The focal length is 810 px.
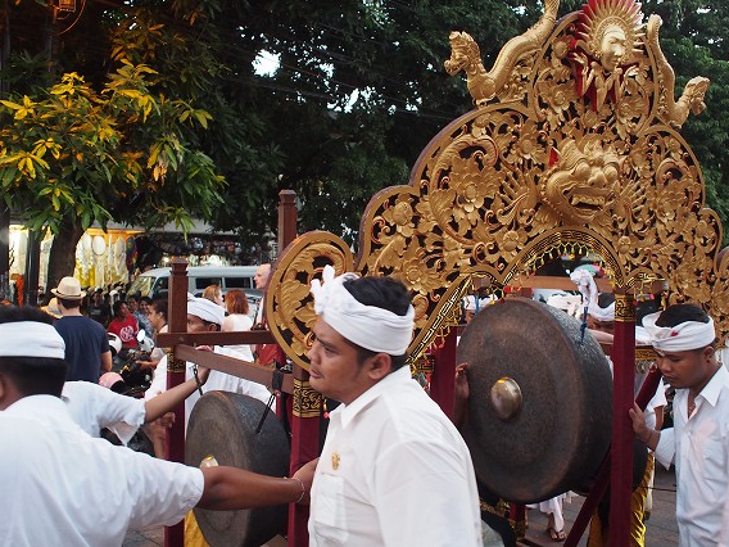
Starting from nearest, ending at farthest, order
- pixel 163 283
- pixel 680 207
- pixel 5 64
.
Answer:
pixel 680 207
pixel 5 64
pixel 163 283

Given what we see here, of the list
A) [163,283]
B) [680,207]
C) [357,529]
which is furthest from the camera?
[163,283]

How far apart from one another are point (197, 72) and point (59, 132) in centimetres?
194

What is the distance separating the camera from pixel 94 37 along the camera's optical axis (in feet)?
32.7

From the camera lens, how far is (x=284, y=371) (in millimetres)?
3181

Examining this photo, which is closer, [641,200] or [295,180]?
[641,200]

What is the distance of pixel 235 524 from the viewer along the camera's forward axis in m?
3.42

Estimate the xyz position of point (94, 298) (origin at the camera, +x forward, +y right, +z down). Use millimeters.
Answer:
(16672, -5576, 516)

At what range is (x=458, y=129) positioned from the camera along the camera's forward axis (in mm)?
3191

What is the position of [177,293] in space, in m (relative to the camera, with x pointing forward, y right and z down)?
(4.05, -0.93, 0.10)

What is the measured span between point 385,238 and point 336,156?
1000 cm

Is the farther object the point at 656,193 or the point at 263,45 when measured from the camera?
the point at 263,45

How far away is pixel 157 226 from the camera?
30.6ft

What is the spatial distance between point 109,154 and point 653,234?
631cm

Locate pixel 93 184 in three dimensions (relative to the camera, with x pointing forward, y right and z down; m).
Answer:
(8.41, -2.83, -0.93)

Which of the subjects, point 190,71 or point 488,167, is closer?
point 488,167

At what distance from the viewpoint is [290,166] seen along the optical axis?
13320 millimetres

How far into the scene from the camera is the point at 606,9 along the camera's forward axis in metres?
3.55

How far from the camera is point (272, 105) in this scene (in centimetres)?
1240

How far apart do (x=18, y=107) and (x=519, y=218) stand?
6343mm

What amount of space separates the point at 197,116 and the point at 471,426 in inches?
234

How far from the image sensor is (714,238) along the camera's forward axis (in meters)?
4.03

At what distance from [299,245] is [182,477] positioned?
965 millimetres
